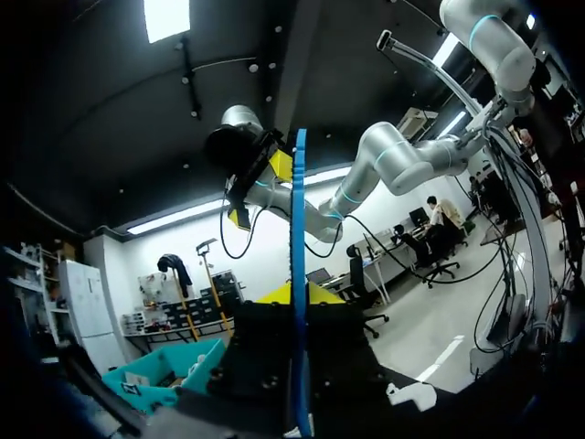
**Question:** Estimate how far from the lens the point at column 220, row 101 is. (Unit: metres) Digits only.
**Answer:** 2.18

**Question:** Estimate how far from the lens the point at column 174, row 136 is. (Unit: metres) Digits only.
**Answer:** 2.30

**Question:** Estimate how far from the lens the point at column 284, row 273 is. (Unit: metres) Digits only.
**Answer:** 3.04

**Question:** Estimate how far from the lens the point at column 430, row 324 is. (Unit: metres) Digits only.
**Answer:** 1.33

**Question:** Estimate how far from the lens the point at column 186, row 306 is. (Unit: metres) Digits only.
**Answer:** 2.25

